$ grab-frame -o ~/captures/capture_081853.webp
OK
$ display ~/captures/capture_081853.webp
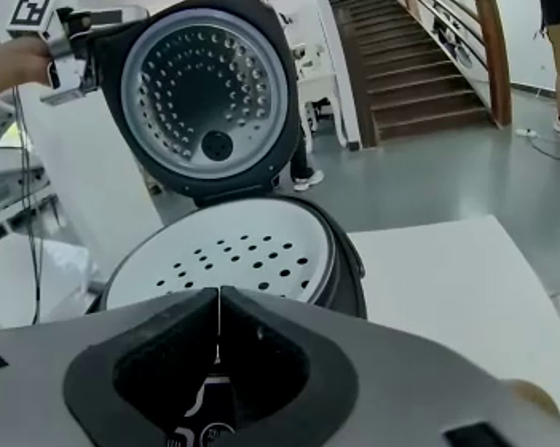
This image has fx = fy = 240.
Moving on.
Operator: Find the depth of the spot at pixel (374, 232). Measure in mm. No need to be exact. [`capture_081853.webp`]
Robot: 510 millimeters
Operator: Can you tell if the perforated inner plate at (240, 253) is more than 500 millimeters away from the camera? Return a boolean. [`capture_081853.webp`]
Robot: False
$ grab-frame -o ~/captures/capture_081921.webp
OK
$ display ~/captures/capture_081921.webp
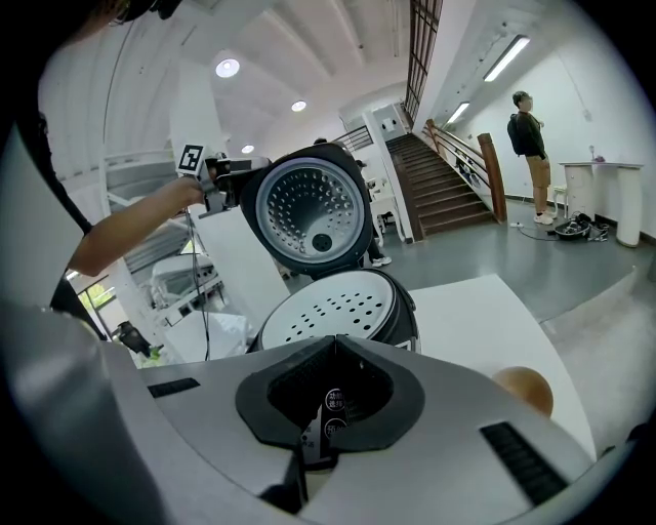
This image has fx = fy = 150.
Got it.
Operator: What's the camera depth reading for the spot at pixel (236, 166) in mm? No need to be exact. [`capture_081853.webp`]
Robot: 342 millimeters
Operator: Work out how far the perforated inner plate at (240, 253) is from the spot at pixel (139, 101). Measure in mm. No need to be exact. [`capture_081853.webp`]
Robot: 253 millimeters
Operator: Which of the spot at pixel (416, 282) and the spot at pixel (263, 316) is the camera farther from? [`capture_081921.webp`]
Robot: The spot at pixel (416, 282)
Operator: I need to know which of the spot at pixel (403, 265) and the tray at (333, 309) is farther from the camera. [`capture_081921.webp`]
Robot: The spot at pixel (403, 265)
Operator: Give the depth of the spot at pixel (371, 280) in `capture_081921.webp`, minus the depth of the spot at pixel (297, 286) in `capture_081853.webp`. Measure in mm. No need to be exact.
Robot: 56 millimeters
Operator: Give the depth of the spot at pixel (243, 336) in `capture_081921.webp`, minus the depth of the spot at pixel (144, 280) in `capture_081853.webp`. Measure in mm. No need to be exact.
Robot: 611 millimeters
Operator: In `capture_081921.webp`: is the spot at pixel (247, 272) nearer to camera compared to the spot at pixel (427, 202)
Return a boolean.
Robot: True
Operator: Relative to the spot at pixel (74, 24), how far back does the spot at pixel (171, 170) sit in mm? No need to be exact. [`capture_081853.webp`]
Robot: 175 millimeters
